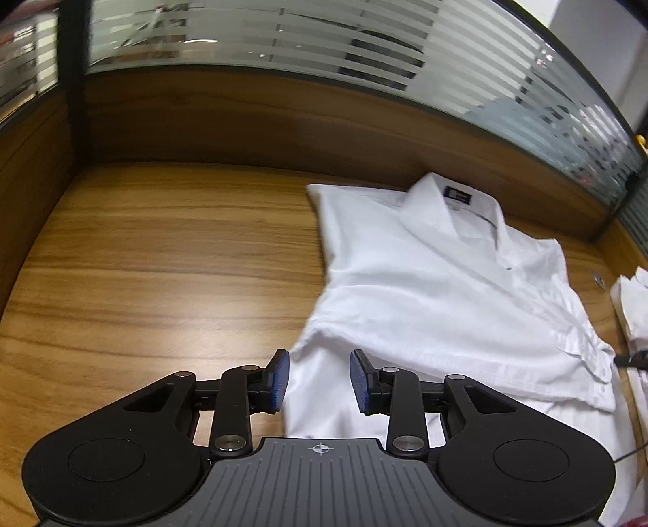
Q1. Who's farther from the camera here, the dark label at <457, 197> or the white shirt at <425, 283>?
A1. Probably the dark label.

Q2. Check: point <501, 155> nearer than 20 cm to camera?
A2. No

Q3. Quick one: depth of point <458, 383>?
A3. 10 cm from the camera.

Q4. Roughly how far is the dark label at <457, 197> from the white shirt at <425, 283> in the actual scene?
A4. Somewhere around 26 cm.

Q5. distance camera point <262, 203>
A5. Estimated at 36 cm.

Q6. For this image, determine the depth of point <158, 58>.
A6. About 26 cm from the camera.

